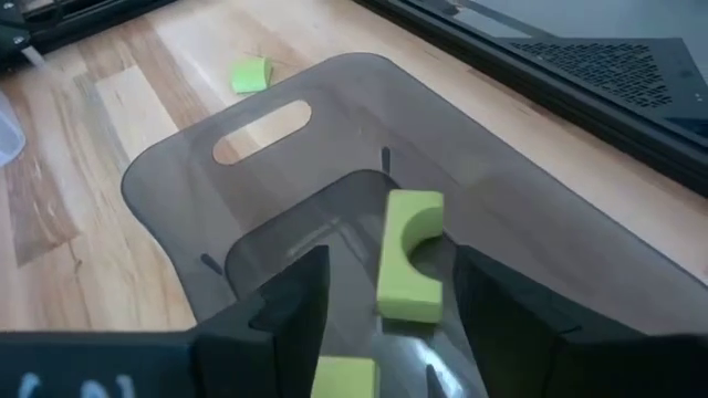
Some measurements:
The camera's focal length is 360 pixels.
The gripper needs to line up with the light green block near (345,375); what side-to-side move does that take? Left by 1.6 centimeters
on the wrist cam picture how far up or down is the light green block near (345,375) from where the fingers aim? Down by 6.0 centimeters
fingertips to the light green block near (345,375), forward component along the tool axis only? 1.3 centimeters
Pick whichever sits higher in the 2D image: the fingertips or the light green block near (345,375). The fingertips
